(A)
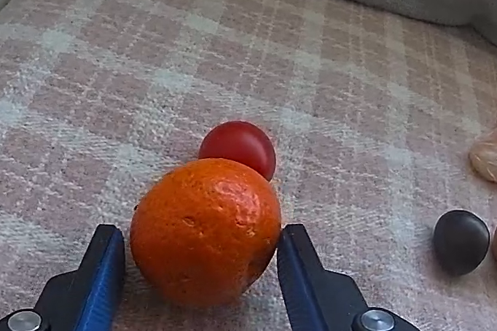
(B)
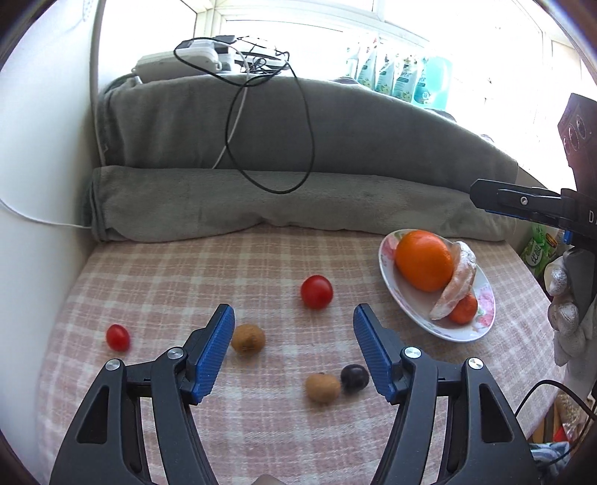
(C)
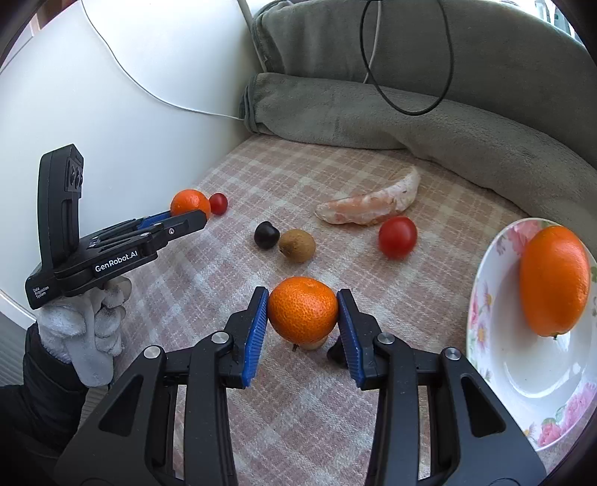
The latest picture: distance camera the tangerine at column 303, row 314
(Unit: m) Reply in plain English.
Its depth is about 0.102 m.

